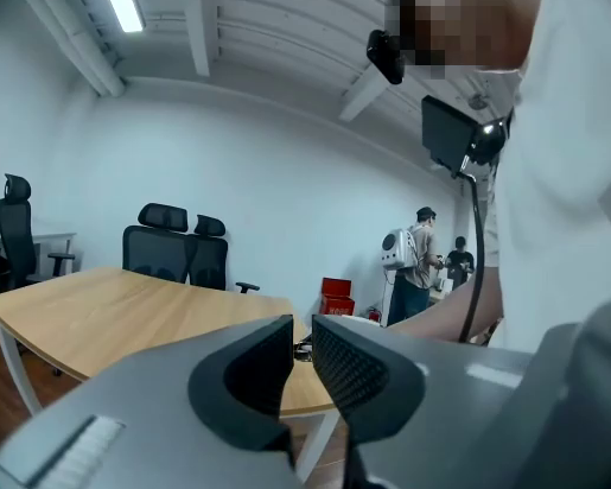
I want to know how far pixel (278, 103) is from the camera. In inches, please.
Roughly 51.6 inches
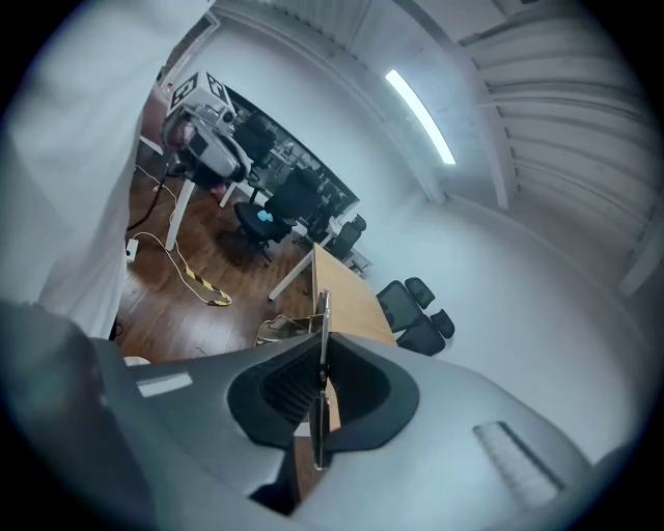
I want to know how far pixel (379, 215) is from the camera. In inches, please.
Roughly 98.2 inches
